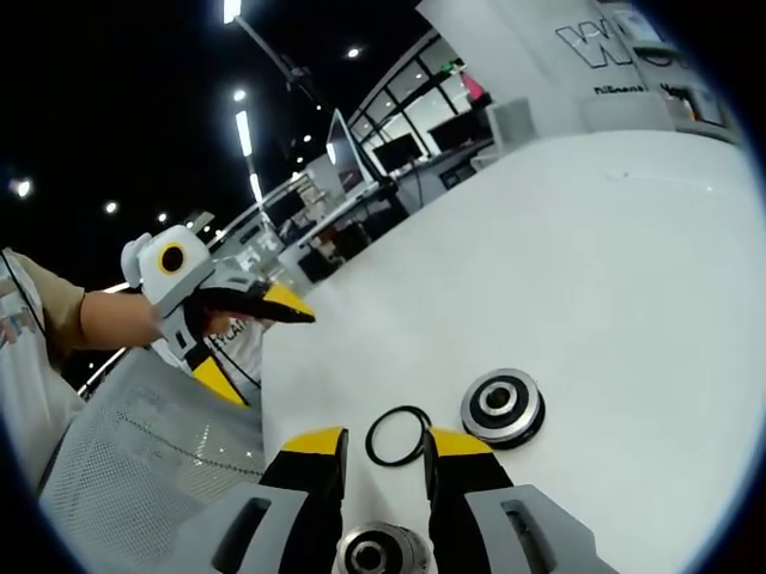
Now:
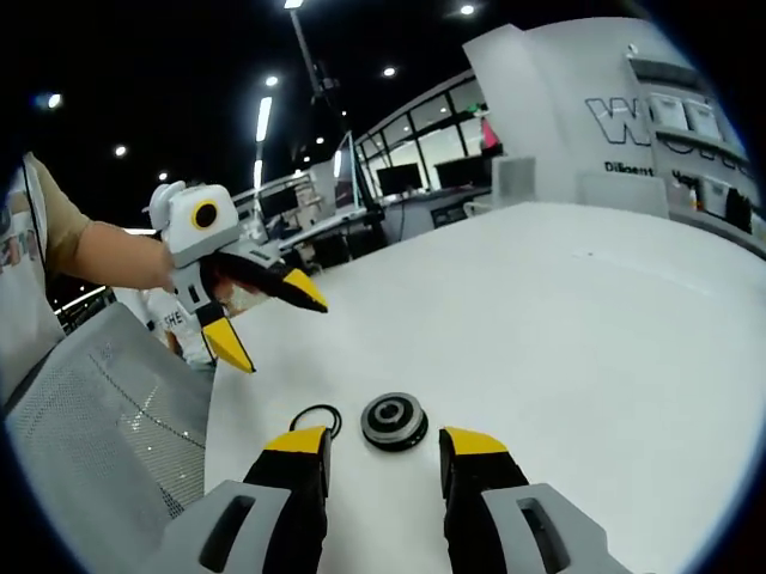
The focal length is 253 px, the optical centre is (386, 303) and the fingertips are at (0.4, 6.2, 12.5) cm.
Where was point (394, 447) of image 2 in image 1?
[510, 444]
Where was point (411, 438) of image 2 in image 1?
[529, 429]
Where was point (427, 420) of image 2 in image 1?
[541, 398]
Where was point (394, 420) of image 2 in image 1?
[507, 409]
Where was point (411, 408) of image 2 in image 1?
[525, 389]
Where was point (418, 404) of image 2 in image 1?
[531, 383]
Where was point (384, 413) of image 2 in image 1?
[492, 401]
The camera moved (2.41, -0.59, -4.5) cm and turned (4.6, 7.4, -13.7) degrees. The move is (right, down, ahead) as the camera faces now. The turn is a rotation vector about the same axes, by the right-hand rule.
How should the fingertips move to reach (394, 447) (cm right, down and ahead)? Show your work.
Match in image 1: (510, 444)
Lens distortion: too large to triangulate
Depth ≈ 14.3 cm
Right of the camera ≈ 0.5 cm
Down from the camera ≈ 9.2 cm
From the fingertips = (right, down, depth) - fingertips = (0.5, 9.2, 14.3) - (0.4, 6.2, 12.5) = (0.1, 3.0, 1.8) cm
Between the fingers? no
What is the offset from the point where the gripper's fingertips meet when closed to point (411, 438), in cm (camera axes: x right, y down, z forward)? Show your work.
Match in image 1: (529, 429)
Lens distortion: too large to triangulate
Depth ≈ 14.1 cm
Right of the camera ≈ 1.6 cm
Down from the camera ≈ 8.4 cm
From the fingertips = (right, down, depth) - fingertips = (1.6, 8.4, 14.1) - (0.4, 6.2, 12.5) = (1.2, 2.2, 1.6) cm
Between the fingers? no
